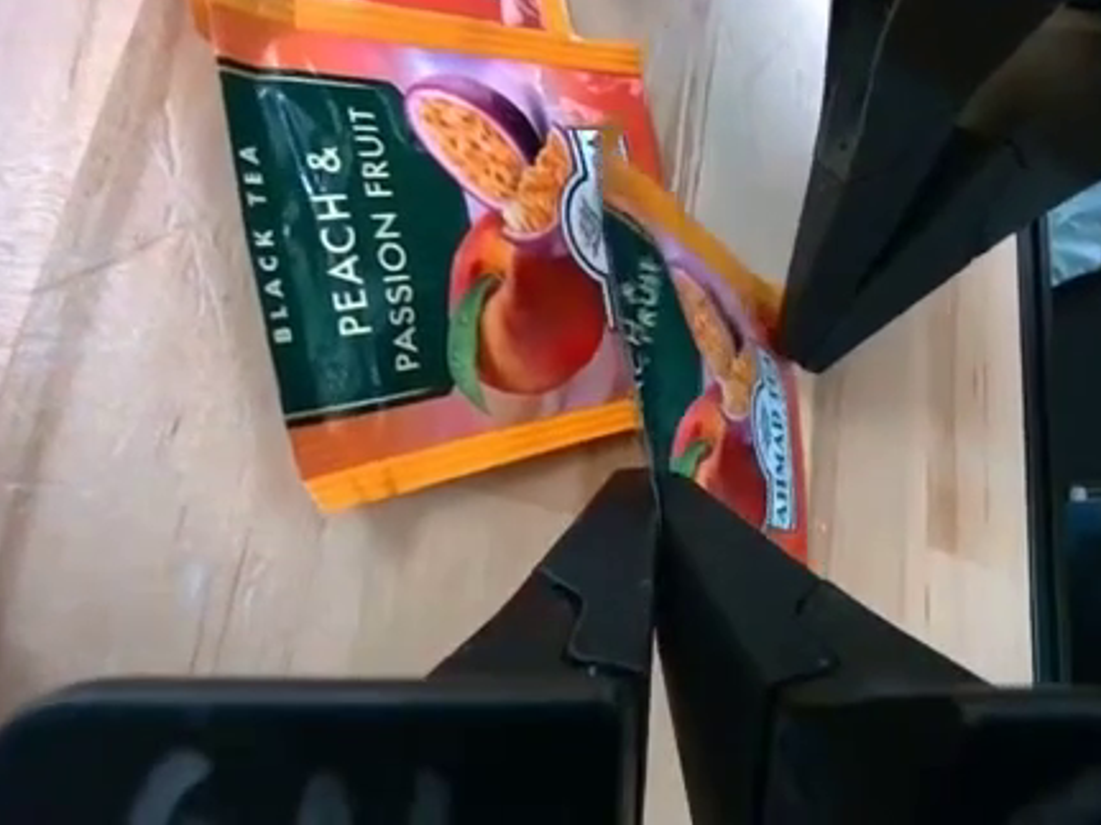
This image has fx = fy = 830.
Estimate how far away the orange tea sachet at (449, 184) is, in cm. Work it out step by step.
True span ≈ 6.4 cm
Edge pixels: (421, 14), (497, 463)
Span in the image = √((497 - 421)² + (463 - 14)²) = 455 px
Distance from the camera = focal length × true span / span in the image = 830 × 6.4 / 455 = 11.7 cm
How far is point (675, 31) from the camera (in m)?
0.156
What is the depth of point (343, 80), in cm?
10.7
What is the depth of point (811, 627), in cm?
6.6
